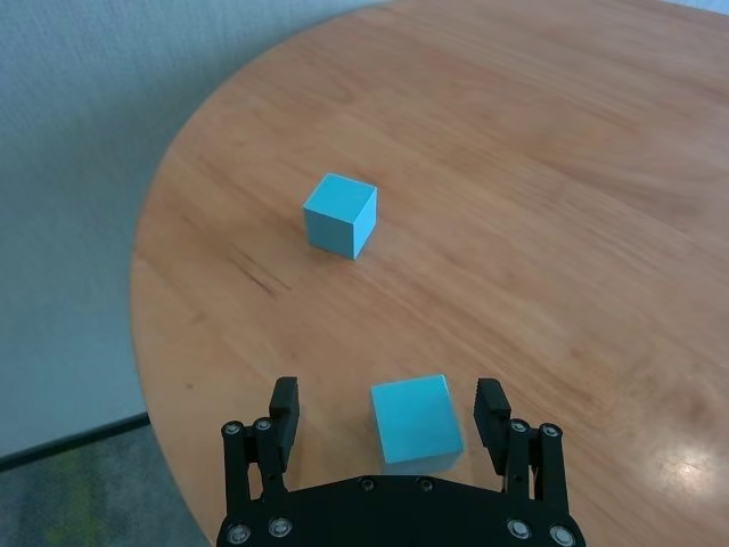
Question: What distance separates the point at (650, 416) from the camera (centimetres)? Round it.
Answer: 20cm

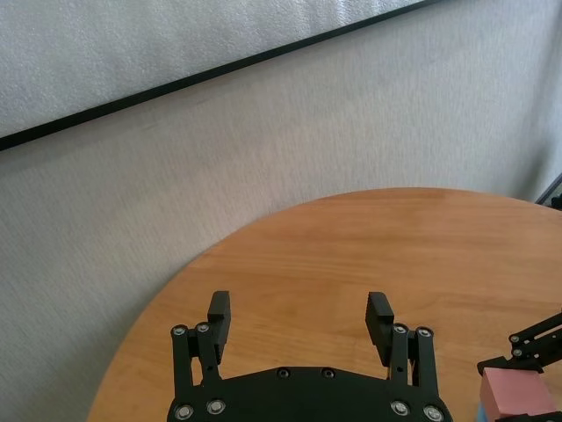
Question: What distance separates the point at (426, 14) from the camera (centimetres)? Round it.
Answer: 73cm

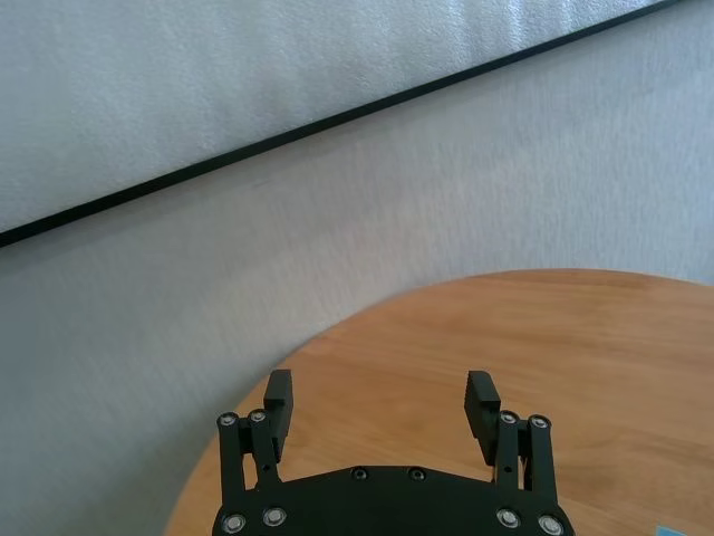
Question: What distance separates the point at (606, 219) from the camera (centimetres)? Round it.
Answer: 77cm

